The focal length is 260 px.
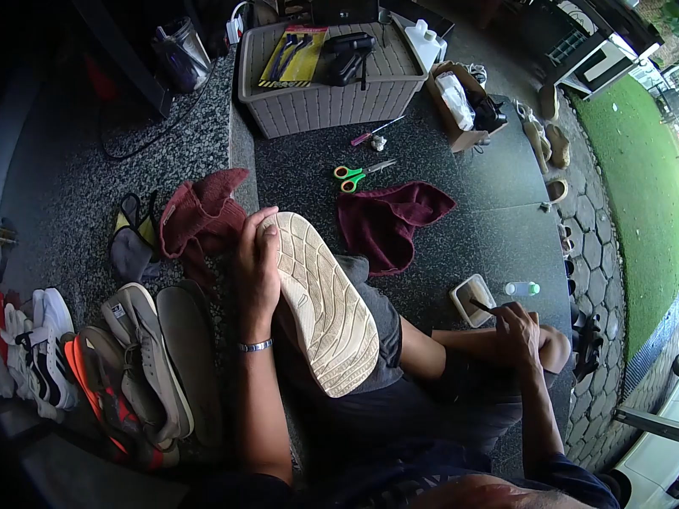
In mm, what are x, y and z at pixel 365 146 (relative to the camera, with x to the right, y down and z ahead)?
(57, -262, 594)

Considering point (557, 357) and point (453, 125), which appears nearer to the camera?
point (557, 357)

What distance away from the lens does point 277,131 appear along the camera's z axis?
0.56 meters

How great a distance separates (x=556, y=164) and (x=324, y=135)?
44.85 inches

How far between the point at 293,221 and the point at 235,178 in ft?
0.44

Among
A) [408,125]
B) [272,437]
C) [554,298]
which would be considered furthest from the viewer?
[554,298]

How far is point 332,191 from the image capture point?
1.891ft

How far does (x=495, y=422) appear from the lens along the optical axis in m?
0.37

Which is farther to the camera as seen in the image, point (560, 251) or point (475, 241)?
point (560, 251)

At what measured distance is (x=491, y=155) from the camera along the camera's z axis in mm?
766

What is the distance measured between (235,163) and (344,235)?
26.8 cm

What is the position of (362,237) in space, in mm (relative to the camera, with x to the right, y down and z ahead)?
(49, -35, 549)

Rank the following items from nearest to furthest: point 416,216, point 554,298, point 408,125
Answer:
point 416,216 < point 408,125 < point 554,298

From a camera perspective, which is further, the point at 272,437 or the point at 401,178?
the point at 401,178

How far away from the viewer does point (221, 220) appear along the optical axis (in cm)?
36.5

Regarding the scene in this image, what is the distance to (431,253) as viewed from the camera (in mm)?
569

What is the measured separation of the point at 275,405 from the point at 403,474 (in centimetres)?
20.8

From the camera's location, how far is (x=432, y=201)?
565mm

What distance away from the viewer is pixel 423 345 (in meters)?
0.44

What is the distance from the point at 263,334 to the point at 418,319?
36.1 cm

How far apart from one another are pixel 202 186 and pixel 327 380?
1.147 feet

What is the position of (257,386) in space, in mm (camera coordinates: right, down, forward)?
(-113, 174, 305)

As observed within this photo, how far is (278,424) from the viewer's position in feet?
1.02
